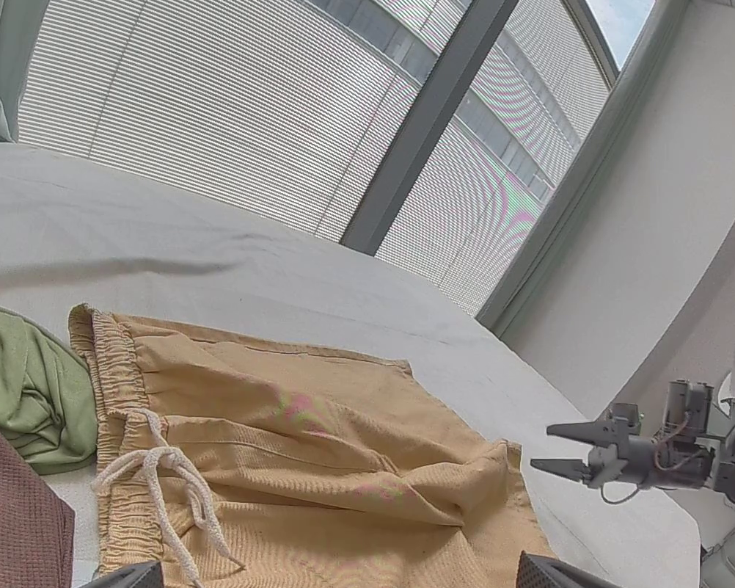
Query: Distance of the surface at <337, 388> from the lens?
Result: 43.0 cm
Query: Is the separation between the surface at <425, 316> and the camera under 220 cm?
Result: Yes
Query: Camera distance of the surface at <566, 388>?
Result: 189.7 cm
